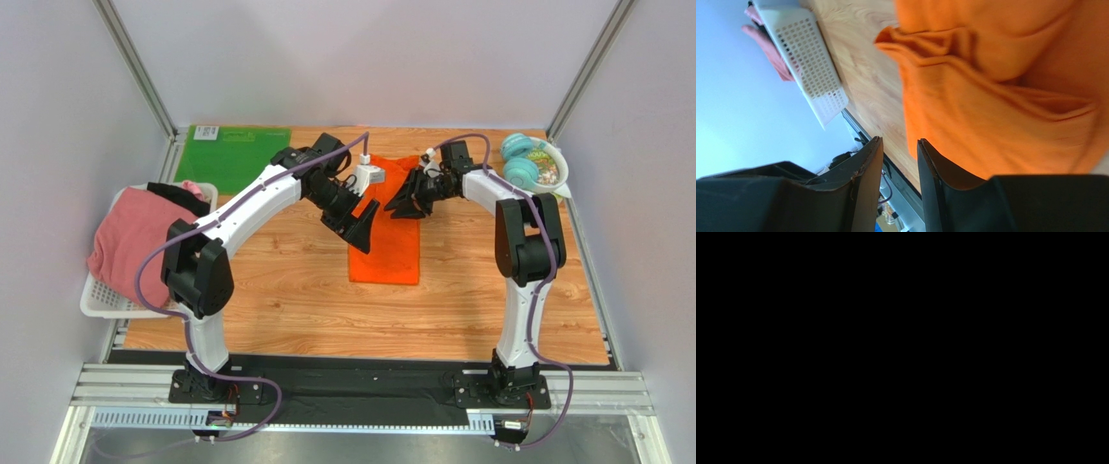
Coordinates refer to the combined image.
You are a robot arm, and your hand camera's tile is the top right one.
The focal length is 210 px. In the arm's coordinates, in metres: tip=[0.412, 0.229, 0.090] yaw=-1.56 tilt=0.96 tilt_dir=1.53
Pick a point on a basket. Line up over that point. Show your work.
Basket: pixel (812, 63)
Spot straight below the gripper: (966, 100)
Gap right in the picture ~ -0.408 m
Gap up in the picture ~ -0.164 m, after correcting for the viewing angle (in raw pixels, the point is above the landing spot)
Picture right, in the arm's axes = (cos(yaw), sin(yaw)) = (cos(-1.56), sin(-1.56)) = (0.011, -1.000)
Picture up, in the arm's axes = (-sin(yaw), cos(yaw)) = (1.000, 0.011)
Move = gap right * picture right + gap up * picture up = -0.408 * (0.011, -1.000) + (-0.164) * (1.000, 0.011) = (-0.168, 0.406) m
Goal = tip + move = (0.412, 0.229) + (-0.168, 0.406) = (0.244, 0.635) m
Length of the move = sqrt((-0.168)**2 + 0.406**2) = 0.439 m
Lined up before moving (within 0.02 m)? 0.439 >= 0.02, so no
